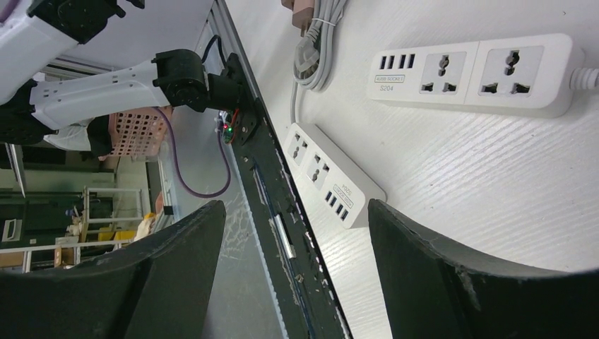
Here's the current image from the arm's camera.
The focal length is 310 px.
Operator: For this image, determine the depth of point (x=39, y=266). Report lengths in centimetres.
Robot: 359.0 cm
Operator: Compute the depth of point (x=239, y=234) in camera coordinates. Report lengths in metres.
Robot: 0.560 m
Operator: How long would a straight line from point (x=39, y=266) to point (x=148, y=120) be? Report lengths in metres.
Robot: 3.958 m
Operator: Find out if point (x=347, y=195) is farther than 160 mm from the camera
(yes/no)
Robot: yes
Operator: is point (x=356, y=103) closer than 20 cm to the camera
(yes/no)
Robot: no
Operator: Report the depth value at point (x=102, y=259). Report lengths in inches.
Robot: 3.1 in
